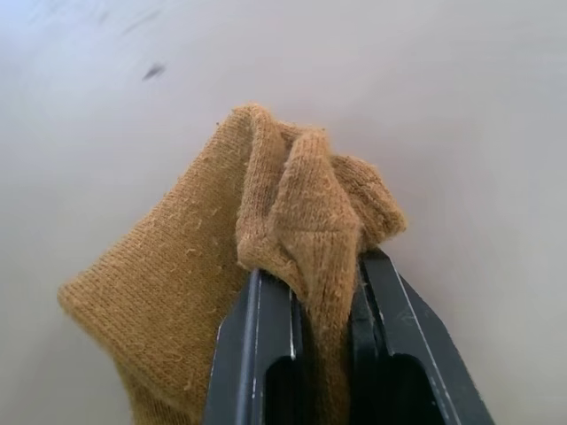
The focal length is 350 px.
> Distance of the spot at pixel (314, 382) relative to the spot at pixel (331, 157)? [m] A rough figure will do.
0.05 m.
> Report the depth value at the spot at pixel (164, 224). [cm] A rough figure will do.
10 cm.
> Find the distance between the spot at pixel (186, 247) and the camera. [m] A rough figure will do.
0.09 m.
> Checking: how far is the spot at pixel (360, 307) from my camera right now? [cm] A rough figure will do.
6 cm.
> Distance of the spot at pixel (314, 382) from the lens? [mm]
63 mm.
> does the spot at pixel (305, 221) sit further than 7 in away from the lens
No.
